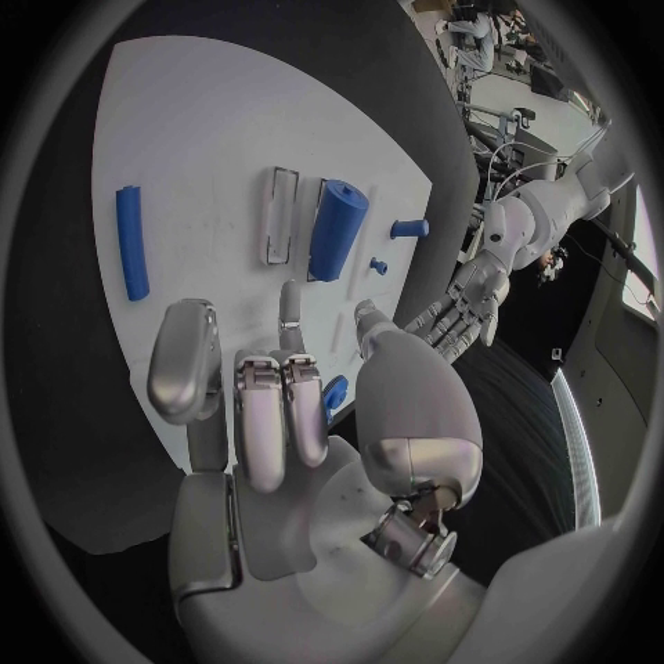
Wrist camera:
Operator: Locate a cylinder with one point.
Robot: (336, 228)
